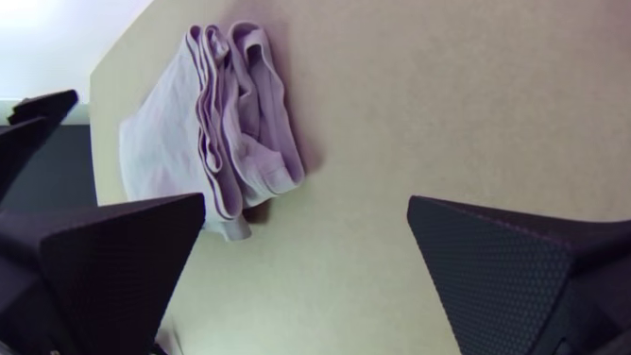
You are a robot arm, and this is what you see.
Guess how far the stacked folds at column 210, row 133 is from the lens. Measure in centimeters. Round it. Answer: It's 25 centimeters away.
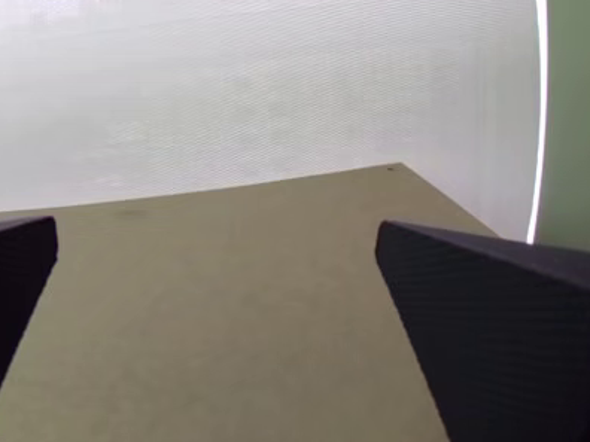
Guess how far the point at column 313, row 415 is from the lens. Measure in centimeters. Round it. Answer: It's 26 centimeters away.
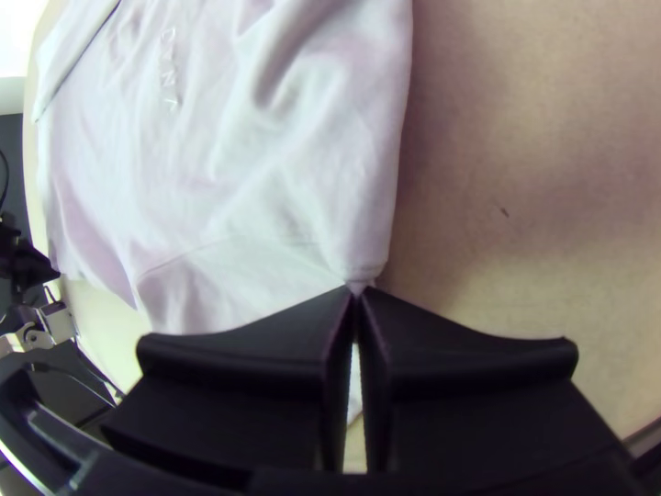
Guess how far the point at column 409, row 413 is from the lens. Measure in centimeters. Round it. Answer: It's 4 centimeters away.
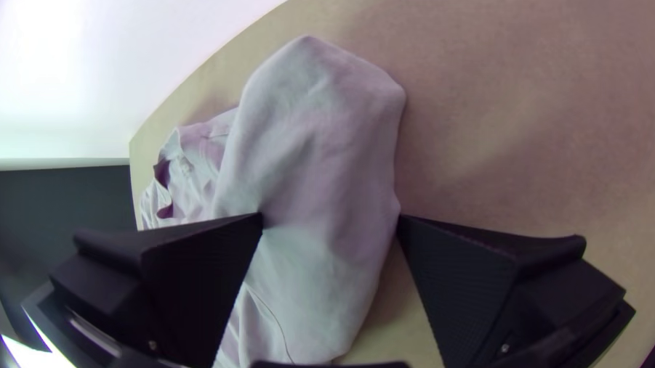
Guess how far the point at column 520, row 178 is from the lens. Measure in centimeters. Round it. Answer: It's 8 centimeters away.
